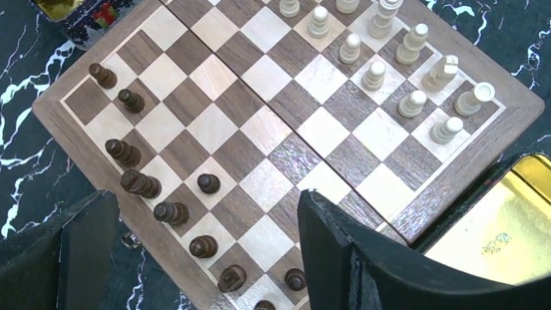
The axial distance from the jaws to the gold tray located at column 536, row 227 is 2.8 inches.
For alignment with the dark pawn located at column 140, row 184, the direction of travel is left.
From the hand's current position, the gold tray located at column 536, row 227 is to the right.
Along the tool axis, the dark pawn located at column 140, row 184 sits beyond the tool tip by 3.5 inches.
